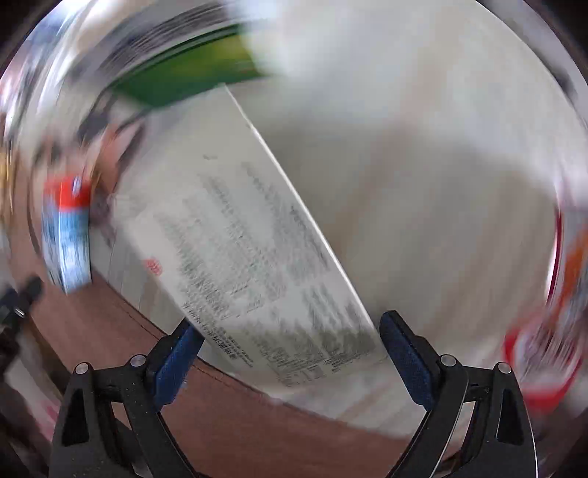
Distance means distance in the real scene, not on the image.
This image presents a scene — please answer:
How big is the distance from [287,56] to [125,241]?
15.1 cm

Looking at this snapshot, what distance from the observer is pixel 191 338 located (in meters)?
0.10

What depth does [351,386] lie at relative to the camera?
0.406 ft

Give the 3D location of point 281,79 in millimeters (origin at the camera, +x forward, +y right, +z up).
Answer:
(93, -5, 88)

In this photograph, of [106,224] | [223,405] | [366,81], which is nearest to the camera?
[366,81]

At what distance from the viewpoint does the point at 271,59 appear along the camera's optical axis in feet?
0.30

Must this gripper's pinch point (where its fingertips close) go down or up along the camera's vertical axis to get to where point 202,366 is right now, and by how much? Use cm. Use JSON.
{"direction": "down", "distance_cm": 4.7}

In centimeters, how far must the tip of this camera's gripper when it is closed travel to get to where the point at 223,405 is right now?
10.3

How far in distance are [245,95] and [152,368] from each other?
132mm

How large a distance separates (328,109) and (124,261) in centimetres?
15.7

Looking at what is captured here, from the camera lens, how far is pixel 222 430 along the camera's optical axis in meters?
0.15

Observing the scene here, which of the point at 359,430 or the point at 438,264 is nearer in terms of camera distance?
the point at 438,264

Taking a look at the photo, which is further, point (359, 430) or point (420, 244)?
point (359, 430)

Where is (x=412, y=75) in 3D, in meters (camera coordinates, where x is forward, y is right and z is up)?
(0.083, 0.066, 0.095)

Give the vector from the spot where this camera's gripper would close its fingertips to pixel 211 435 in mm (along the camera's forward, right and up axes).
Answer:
(24, -78, -142)

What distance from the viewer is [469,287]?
10.1 cm

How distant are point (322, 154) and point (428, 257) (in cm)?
7.4

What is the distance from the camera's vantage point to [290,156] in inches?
3.99

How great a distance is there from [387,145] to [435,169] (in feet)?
0.09

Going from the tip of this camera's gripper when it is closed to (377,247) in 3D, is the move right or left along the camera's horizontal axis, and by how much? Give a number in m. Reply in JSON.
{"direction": "right", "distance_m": 0.040}

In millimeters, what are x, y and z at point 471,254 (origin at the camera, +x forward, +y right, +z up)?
(98, 101, -2)

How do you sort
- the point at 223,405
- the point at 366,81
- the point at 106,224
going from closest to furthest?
the point at 366,81 → the point at 106,224 → the point at 223,405

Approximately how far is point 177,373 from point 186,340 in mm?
17

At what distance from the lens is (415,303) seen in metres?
0.11

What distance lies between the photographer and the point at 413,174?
0.312 feet

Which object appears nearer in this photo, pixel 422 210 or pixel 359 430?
pixel 422 210

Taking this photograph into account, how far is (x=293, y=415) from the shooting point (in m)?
0.14
